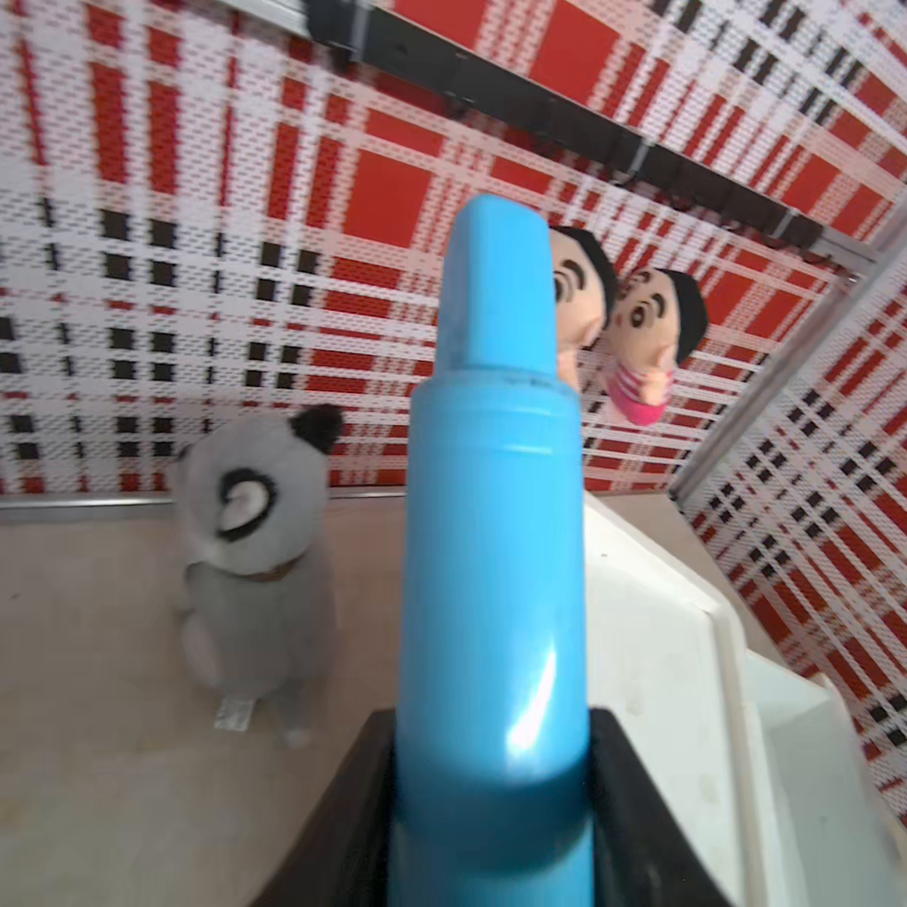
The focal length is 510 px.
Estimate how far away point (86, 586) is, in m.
0.463
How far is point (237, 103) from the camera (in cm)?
36.5
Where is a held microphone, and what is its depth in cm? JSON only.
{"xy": [492, 597], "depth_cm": 7.5}
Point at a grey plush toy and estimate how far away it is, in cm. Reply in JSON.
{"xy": [256, 566], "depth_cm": 38.2}
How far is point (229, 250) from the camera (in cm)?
43.5
